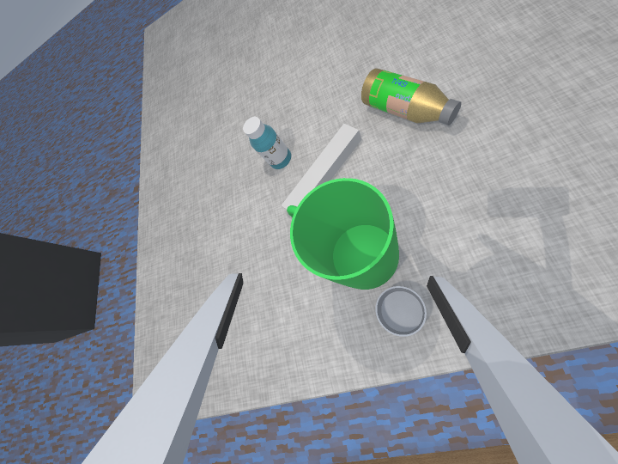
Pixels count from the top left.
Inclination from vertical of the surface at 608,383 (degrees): 90
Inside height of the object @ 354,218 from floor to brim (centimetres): 13
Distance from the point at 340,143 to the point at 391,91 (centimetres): 10
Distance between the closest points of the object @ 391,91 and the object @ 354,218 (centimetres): 15
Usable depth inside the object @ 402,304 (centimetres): 3
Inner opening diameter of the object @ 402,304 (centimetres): 5
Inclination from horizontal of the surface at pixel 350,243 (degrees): 0
